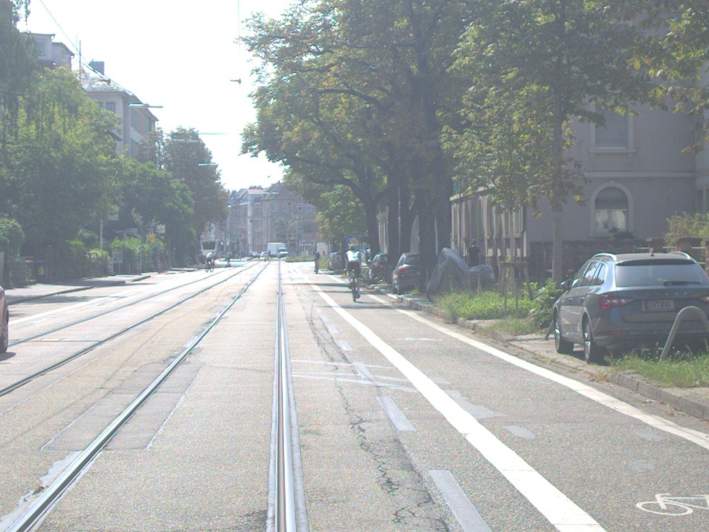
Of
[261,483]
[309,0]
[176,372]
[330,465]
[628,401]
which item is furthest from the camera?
[309,0]

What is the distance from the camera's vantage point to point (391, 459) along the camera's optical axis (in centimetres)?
1269

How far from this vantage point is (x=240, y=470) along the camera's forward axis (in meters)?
12.1

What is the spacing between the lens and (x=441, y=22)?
174 feet

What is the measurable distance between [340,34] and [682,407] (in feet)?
130

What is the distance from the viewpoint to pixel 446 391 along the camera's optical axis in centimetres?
1915

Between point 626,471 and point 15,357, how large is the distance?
1510cm

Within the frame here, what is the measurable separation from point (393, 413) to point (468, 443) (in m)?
2.80

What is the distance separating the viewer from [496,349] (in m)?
28.5

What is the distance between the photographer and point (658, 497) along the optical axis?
10969 mm

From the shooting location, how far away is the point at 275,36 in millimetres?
55626

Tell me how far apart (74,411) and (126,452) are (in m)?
3.50

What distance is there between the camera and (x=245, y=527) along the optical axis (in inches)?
381

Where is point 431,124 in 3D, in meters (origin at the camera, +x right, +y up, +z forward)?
(2.36, 4.32, 54.08)

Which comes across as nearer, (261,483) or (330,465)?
(261,483)

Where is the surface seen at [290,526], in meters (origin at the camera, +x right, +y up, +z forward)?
(-0.36, -1.45, 9.83)

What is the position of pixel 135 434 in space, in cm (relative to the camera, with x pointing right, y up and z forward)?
(-182, -139, 1458)

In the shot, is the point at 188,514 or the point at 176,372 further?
the point at 176,372

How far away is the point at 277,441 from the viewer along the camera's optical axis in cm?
1400

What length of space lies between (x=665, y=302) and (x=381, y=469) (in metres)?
11.3

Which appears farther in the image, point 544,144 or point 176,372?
point 544,144

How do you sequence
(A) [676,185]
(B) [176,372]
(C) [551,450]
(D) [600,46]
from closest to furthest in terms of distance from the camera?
(C) [551,450] → (B) [176,372] → (D) [600,46] → (A) [676,185]

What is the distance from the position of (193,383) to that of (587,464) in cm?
868
